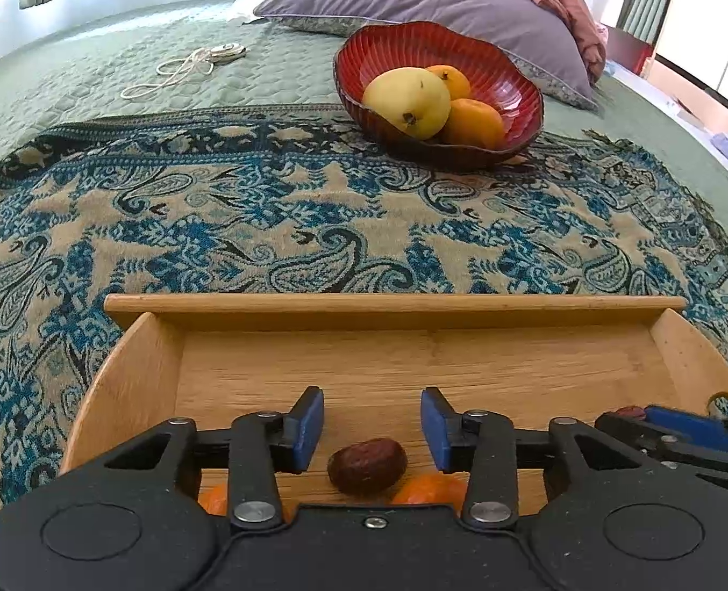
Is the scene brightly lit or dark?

Brightly lit

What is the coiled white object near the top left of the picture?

A cord or rope

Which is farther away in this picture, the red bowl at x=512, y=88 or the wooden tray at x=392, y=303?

the red bowl

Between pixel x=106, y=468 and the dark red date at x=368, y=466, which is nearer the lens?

pixel x=106, y=468

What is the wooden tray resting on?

A patterned paisley cloth

